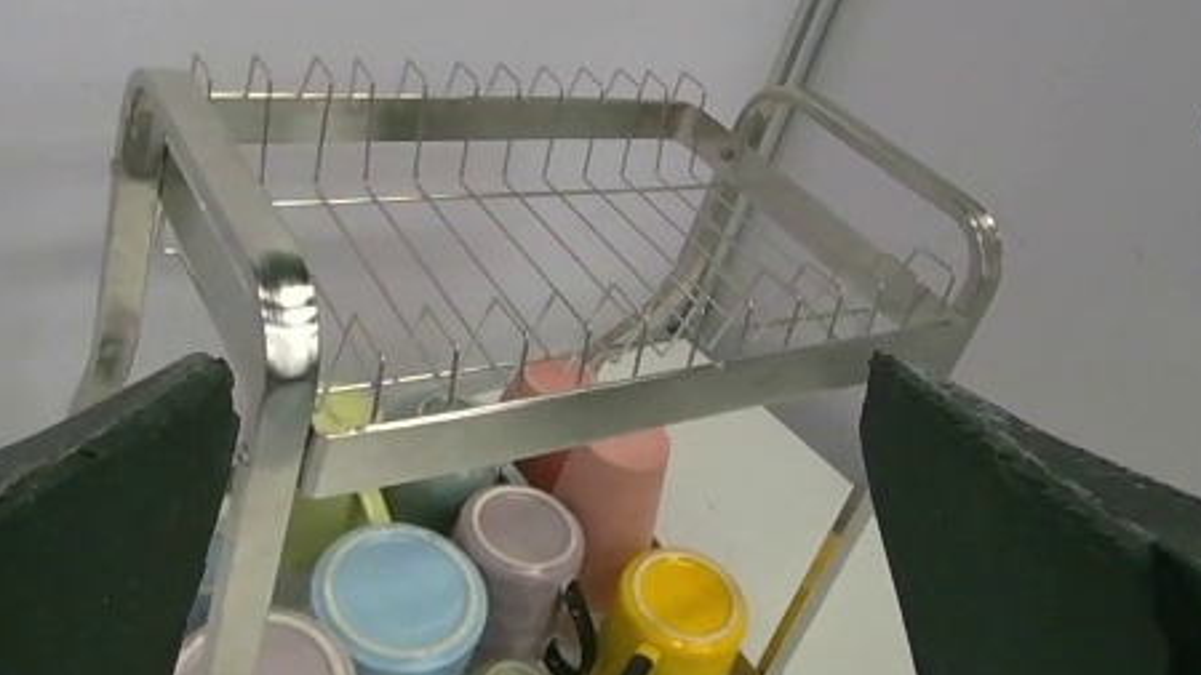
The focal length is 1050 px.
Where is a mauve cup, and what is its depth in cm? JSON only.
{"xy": [612, 478], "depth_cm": 67.9}
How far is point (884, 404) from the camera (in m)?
0.14
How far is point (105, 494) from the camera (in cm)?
10.5
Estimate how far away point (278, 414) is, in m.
0.34
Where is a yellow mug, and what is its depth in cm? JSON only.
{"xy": [671, 633], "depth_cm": 61.8}
